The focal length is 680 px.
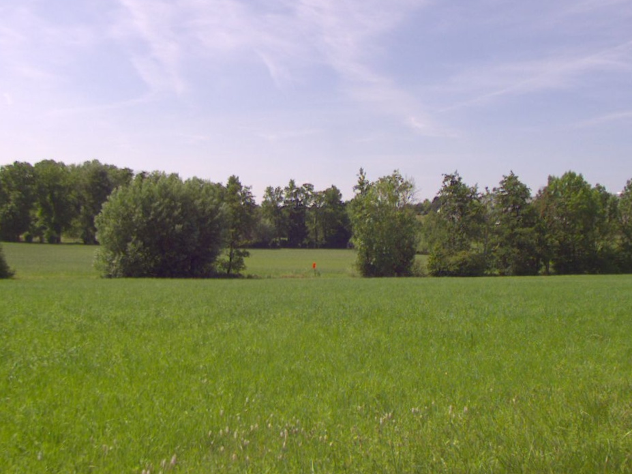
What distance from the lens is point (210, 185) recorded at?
249ft

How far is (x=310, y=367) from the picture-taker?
8.23 meters

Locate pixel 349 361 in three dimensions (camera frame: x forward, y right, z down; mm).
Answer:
(9089, 446, 1613)

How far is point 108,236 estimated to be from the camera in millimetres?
68264

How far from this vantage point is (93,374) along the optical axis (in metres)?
7.10

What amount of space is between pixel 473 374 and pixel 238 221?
232ft

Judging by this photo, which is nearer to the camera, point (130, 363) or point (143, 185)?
point (130, 363)

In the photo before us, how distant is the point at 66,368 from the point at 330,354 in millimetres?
3466

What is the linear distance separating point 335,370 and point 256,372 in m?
1.11

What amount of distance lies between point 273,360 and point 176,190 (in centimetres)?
6464

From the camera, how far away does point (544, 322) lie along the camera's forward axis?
15.0 meters

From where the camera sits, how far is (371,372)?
8237 mm

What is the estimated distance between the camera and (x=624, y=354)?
424 inches

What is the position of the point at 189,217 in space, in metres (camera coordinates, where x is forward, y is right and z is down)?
(72.30, -13.66, -2.05)

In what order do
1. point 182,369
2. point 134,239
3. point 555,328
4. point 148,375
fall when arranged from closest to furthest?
1. point 148,375
2. point 182,369
3. point 555,328
4. point 134,239

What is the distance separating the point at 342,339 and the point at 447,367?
2.74m

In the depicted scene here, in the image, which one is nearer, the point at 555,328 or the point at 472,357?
the point at 472,357

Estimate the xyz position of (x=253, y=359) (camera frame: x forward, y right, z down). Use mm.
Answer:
(8497, -791, 1492)

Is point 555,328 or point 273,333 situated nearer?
point 273,333

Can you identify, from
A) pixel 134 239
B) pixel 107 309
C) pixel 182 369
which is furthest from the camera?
pixel 134 239

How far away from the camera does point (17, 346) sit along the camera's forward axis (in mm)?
8591

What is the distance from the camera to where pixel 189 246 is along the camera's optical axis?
70950mm

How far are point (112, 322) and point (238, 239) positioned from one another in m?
66.2
